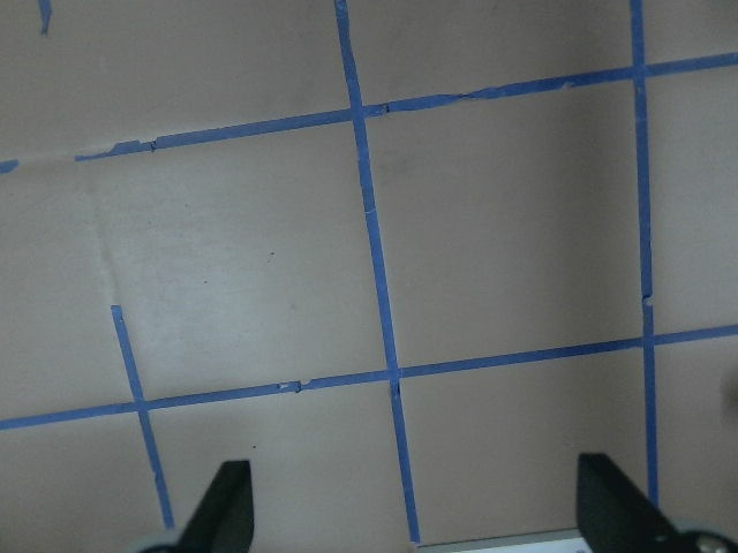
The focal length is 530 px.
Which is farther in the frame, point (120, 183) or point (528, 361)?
point (528, 361)

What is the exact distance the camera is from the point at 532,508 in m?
0.539

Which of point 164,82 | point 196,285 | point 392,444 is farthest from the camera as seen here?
point 392,444

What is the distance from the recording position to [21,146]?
1.524 feet

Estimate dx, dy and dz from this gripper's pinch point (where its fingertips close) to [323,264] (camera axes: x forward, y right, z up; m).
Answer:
(0.326, -0.058, 0.068)

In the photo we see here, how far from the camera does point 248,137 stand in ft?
1.513

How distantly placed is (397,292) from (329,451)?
0.576 ft

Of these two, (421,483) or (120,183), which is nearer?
(120,183)

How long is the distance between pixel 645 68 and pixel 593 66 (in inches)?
1.72

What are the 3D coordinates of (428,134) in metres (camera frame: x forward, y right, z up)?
(0.459, 0.045, 0.119)

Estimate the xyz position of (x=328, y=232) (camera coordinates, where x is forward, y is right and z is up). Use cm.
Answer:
(47.9, -4.3, 3.6)

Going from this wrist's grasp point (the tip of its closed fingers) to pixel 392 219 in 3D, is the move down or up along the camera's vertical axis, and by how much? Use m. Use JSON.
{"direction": "up", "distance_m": 0.108}

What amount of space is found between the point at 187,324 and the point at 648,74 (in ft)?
1.516

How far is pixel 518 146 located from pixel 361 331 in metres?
0.217

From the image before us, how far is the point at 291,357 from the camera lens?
506mm

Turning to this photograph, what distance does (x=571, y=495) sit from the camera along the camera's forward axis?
0.536 metres

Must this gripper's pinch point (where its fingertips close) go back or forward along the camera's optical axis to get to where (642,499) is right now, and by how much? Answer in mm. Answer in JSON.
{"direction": "back", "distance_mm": 40}

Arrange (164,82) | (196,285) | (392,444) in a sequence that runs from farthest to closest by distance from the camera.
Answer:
(392,444) → (196,285) → (164,82)

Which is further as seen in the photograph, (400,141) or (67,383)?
(67,383)

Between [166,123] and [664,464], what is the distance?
0.569 meters

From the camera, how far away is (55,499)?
542 mm

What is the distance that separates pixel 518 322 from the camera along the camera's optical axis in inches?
19.52

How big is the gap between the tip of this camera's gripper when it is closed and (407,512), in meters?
0.424

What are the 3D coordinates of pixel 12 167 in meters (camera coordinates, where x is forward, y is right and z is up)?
(0.468, -0.321, 0.093)

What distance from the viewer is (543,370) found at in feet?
1.659

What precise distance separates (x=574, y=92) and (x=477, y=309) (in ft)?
0.672

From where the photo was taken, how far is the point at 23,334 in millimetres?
502
